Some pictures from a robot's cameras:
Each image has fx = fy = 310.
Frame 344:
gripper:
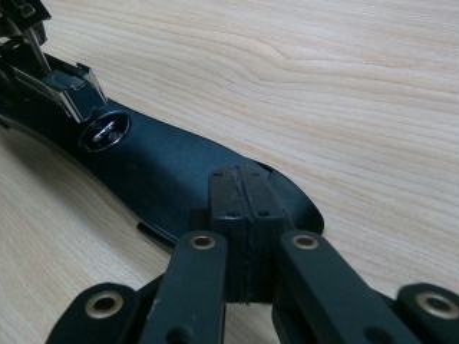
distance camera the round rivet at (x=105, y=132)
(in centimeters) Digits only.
14.9
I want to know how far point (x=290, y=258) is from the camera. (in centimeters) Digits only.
6.4
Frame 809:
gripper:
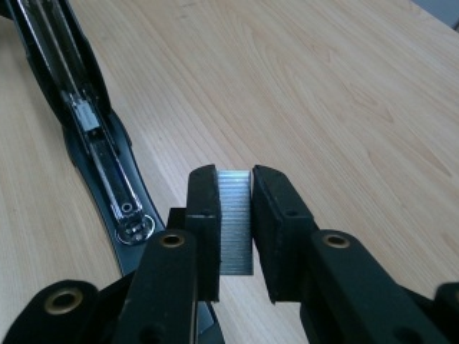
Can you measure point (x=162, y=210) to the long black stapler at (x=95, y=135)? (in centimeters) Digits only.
8.0
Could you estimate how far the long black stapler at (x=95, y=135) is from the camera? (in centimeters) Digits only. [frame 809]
23.7
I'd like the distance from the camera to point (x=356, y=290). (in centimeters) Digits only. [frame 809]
5.6
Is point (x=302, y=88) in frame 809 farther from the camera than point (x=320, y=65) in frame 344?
yes
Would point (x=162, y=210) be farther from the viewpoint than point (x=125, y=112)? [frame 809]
no
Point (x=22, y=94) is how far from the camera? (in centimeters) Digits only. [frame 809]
30.0
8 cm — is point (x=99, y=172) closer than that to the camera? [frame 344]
no
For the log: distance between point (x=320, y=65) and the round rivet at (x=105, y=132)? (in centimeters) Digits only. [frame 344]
12.8
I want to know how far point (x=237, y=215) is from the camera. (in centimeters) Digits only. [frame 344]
7.4
